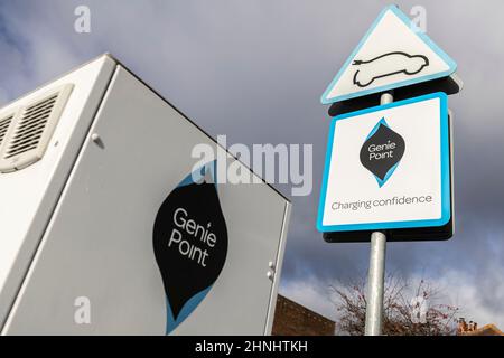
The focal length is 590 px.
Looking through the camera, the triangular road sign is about 2.73 m away.
